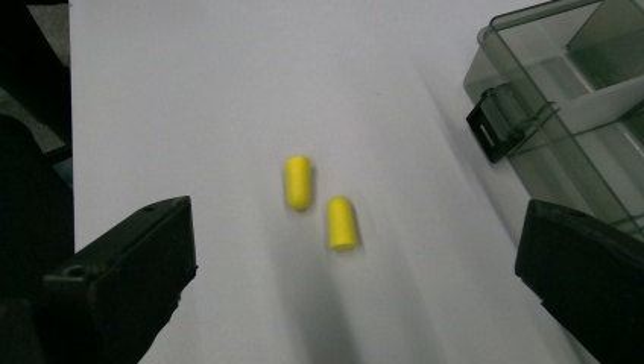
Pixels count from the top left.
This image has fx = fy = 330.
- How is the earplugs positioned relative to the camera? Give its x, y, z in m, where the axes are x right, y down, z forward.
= [-0.011, 0.000, 0.156]
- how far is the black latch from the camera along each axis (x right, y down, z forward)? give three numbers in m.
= [0.078, -0.024, 0.146]
